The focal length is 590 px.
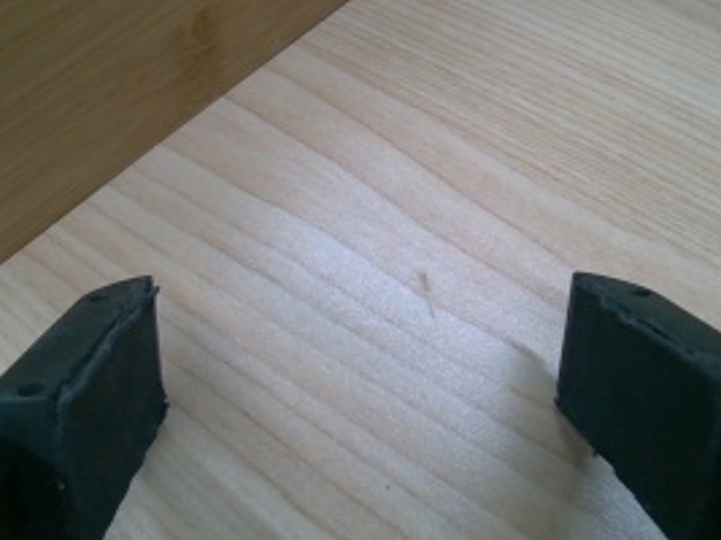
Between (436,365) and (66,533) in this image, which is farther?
(436,365)

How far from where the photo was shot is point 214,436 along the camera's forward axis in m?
0.10

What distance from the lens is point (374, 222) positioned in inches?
4.84

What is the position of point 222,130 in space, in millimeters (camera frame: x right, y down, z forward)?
(-32, -32, 132)

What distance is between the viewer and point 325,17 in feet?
0.50

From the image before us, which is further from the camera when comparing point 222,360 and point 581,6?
point 581,6

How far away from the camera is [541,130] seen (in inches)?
5.47

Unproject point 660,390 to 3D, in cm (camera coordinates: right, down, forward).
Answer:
(3.6, 1.4, 7.3)

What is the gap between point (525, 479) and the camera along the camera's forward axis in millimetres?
100

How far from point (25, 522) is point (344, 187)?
87mm

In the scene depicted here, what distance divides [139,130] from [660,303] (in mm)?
102

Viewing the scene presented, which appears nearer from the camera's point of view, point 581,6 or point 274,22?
point 274,22

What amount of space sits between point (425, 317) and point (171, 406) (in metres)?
0.05

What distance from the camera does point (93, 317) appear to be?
7.2 cm

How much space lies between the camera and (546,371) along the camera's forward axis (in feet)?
0.36

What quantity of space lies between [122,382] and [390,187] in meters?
0.07

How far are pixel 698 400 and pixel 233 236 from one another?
0.08 metres

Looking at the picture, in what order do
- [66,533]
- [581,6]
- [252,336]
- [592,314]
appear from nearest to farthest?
[66,533]
[592,314]
[252,336]
[581,6]

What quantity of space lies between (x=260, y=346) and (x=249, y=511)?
0.094 ft

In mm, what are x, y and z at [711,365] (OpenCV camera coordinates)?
(38, 11, 67)

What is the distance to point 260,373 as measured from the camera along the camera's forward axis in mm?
105

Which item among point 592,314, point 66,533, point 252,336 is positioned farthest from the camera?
point 252,336

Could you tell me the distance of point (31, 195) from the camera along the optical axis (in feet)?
0.35
